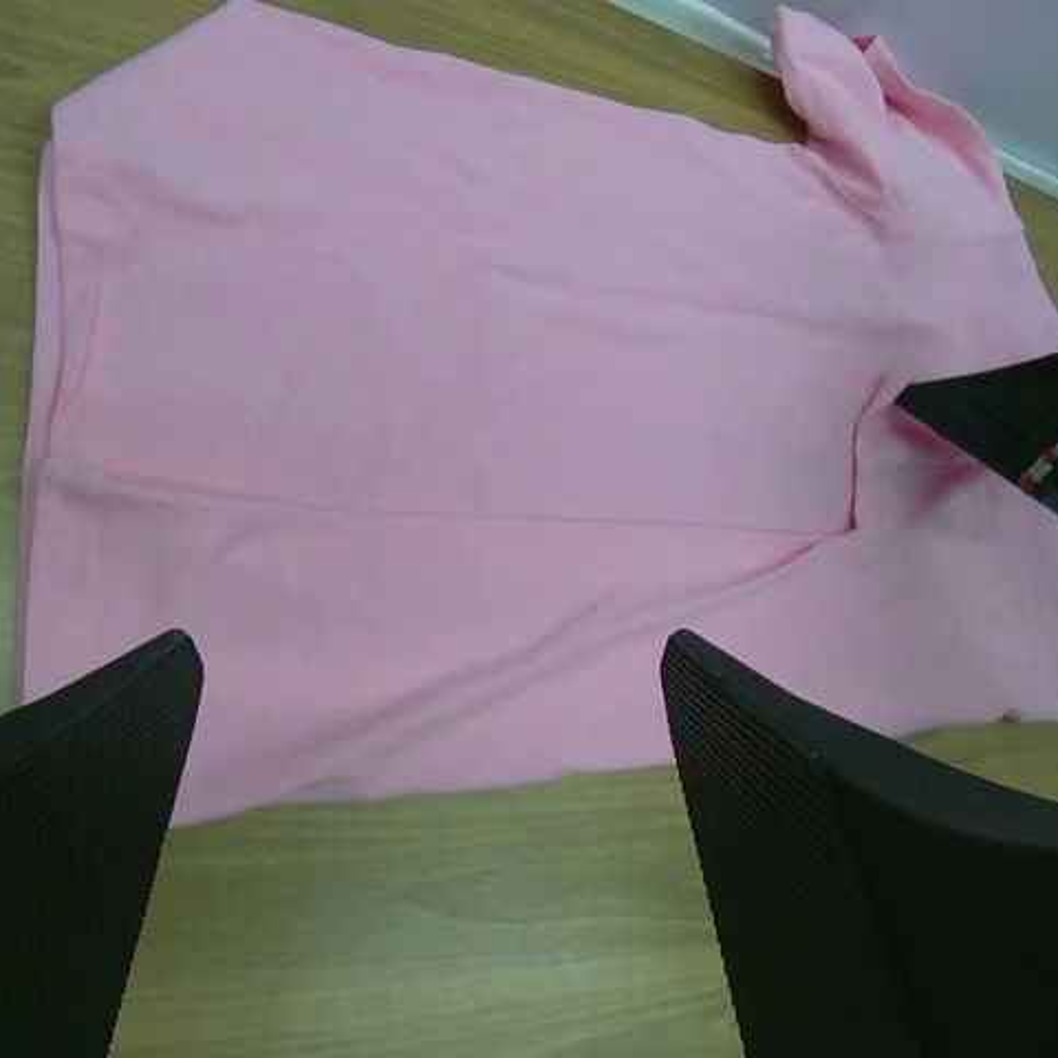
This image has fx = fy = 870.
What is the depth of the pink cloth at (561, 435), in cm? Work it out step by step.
Actual size ~ 33.6 cm
Edges: (519, 78), (600, 767)
Size in the image = sqrt((600 - 519)**2 + (767 - 78)**2) = 694 px
Distance from the camera = focal length * actual size / size in the image = 870 * 33.6 / 694 = 42.1 cm
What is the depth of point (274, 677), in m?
0.332
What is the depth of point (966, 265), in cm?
55.6
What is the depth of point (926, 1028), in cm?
6.8
